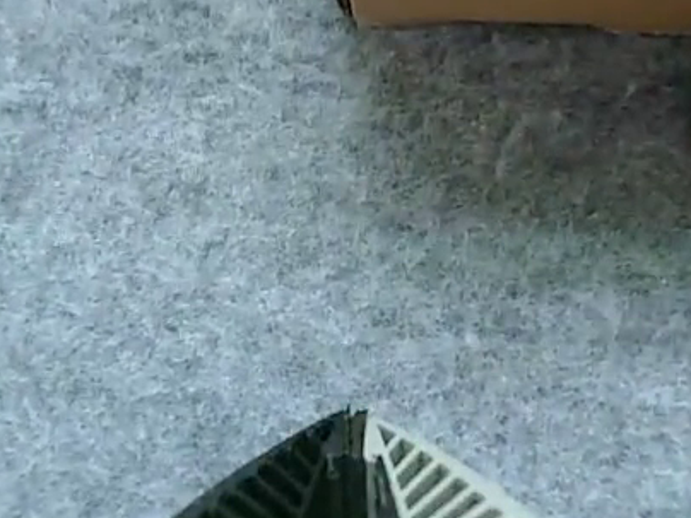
how far between the surface at (147, 270) and the surface at (623, 105)
No need to be exact. Answer in a sentence.
=> My estimate is 9 cm.
what is distance of the surface at (147, 270) to the camera
No need to be exact. Answer in a sentence.
=> The depth is 14 cm.
Please report the distance between the lens and the surface at (236, 194). No need to be exact. Tell me briefly.
=> Looks like 14 cm.
Tell me the distance from the camera to the surface at (16, 383). No need to be exact. Tell me briefly.
=> 14 cm.
depth of the surface at (594, 117)
No need to be exact. Answer in a sentence.
=> It's 14 cm away.
